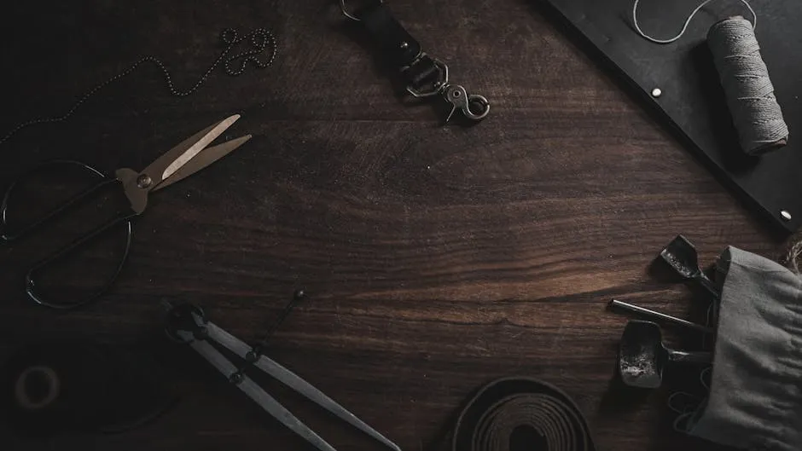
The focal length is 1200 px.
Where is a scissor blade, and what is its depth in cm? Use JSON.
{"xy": [204, 160], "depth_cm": 79.5}
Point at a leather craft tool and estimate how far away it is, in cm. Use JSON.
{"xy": [659, 316], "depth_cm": 77.8}
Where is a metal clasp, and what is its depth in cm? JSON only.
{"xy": [454, 95], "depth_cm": 80.3}
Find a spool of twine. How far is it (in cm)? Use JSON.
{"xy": [746, 86], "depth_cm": 78.2}
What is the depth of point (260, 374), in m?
0.777
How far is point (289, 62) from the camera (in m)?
0.821
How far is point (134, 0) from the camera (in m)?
0.835
